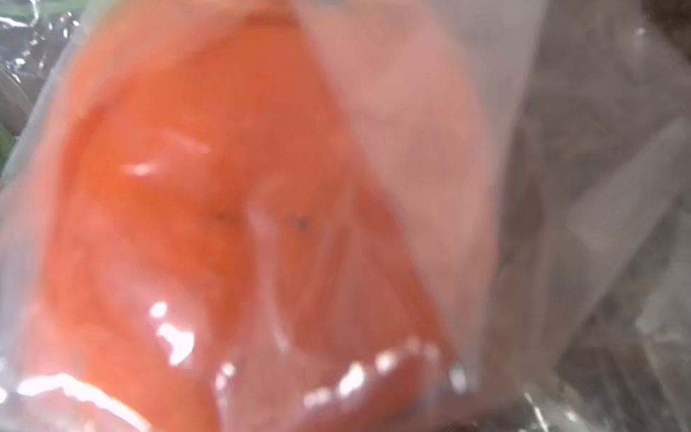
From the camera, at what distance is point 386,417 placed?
3.36 inches

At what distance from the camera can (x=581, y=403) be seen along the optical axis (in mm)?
103

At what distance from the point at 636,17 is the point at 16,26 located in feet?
0.626

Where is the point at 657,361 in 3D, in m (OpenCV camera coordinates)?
(0.059, 0.025, 0.091)

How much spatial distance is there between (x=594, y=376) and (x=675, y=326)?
1.9 centimetres

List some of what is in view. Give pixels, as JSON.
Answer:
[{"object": "film", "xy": [531, 41]}, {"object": "orange", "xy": [243, 205]}]

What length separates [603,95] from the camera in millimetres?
83

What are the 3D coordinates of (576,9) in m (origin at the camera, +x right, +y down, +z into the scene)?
(0.042, -0.035, 0.081)

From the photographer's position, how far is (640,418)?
0.316 ft

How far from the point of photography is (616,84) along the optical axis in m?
0.081

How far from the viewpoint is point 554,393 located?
0.105 m

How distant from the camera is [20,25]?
6.50 inches

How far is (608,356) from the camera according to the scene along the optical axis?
3.80 inches
